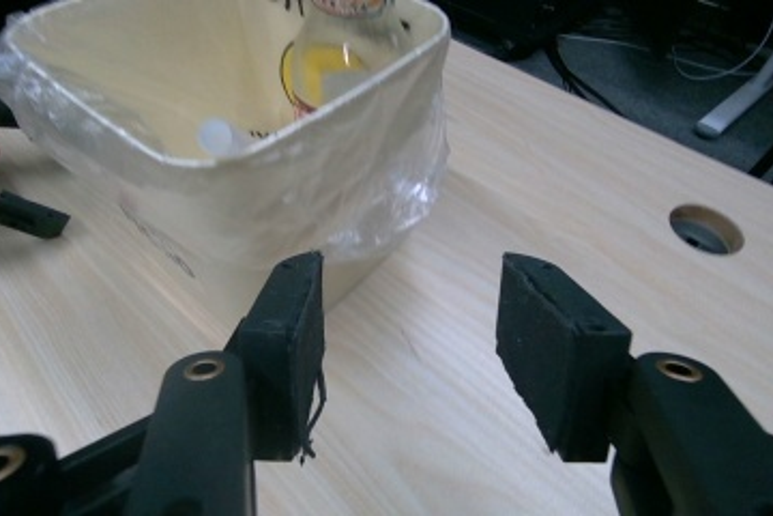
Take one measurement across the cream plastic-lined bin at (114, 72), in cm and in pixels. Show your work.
Actual size ≈ 17.9 cm
Opposite edges: (48, 152), (445, 152)
Size in the image = 445 − 48 = 397 px
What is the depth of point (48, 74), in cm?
18.1
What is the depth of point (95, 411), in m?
0.244
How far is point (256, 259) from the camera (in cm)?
19.8
